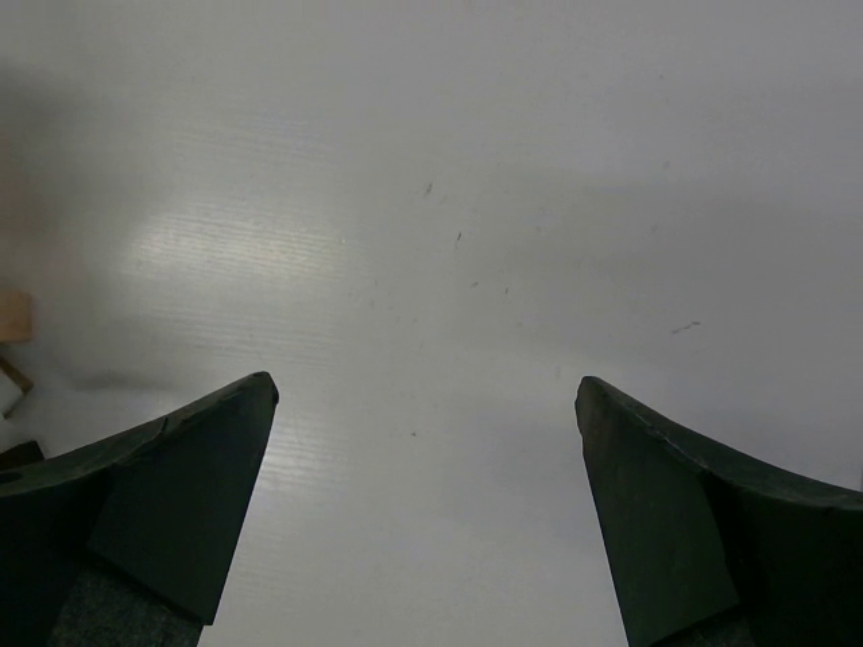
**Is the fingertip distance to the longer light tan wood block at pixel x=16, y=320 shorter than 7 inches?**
No

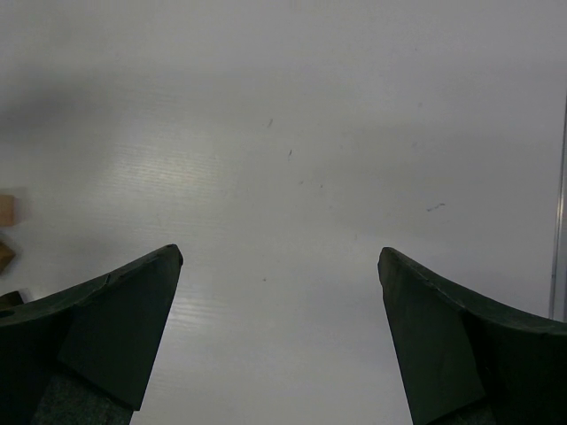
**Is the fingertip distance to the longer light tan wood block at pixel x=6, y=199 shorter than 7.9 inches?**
No

